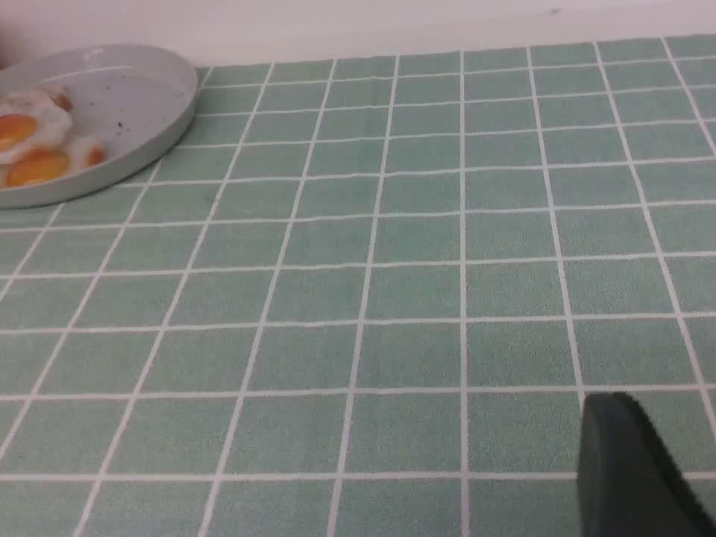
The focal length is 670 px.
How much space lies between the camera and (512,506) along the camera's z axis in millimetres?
239

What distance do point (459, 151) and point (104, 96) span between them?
0.902 ft

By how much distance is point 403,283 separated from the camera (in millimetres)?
332

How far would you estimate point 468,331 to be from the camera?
0.30 meters

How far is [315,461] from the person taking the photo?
0.872 ft

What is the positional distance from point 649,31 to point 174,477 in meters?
0.44

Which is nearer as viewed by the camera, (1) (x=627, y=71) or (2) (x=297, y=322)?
(2) (x=297, y=322)

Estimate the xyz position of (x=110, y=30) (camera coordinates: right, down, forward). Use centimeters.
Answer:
(-19.6, -18.8, 56.1)

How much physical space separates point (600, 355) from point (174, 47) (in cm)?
43.5

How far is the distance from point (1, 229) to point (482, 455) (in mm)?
315

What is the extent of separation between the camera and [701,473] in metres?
0.24

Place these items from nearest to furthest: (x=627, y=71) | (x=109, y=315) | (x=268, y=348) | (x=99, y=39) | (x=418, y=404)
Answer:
1. (x=418, y=404)
2. (x=268, y=348)
3. (x=109, y=315)
4. (x=627, y=71)
5. (x=99, y=39)

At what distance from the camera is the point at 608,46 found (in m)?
0.48

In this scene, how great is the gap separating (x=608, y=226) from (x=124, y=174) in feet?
0.94

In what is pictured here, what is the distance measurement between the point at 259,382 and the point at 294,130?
211 millimetres

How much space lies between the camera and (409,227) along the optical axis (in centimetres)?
36.4

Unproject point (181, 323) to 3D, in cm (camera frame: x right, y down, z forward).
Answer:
(-8.5, 2.7, 33.5)

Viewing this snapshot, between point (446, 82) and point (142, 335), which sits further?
point (446, 82)

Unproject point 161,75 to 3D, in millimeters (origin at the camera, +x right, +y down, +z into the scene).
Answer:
(-145, -144, 523)

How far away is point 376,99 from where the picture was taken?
0.47 meters

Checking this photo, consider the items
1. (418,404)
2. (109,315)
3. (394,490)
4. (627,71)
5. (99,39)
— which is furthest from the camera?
(99,39)

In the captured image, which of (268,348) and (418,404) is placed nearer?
(418,404)

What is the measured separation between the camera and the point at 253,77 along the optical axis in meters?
0.52
